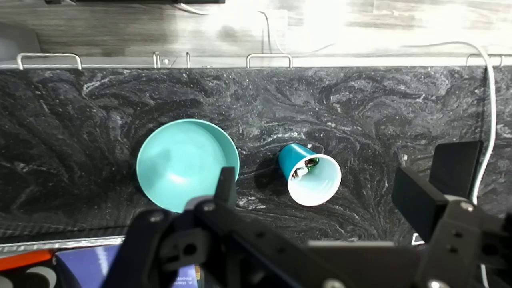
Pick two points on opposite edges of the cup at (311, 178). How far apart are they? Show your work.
Physical size ≈ 11.1 cm
Edges: (280, 166), (337, 189)
Apparent size = √((337 − 280)² + (189 − 166)²) = 61 px
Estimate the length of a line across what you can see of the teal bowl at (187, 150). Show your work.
Physical size ≈ 17.0 cm
Edges: (141, 186), (229, 137)
Apparent size = √((229 − 141)² + (186 − 137)²) = 101 px
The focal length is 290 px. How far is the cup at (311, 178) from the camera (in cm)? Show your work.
Depth = focal length × physical size / apparent size = 290 × 11.1 / 61 = 52.8 cm
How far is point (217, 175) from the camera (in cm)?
56.3
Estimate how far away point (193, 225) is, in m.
0.111
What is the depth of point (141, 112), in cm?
51.4
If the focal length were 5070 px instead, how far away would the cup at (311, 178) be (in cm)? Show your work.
Depth = focal length × physical size / apparent size = 5070 × 11.1 / 61 = 922.6 cm
